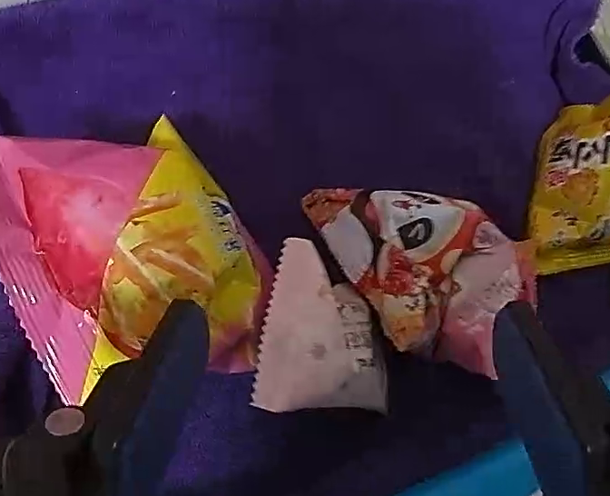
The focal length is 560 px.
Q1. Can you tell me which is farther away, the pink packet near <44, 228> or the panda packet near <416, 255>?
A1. The panda packet

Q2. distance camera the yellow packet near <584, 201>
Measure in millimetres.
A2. 226 millimetres

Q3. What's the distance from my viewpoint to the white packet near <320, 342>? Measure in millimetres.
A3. 166 millimetres

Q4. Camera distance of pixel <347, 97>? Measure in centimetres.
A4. 24.7 centimetres

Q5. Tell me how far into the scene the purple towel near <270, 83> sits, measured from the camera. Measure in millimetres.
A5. 238 millimetres

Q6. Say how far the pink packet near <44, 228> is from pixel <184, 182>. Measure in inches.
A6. 1.7 inches

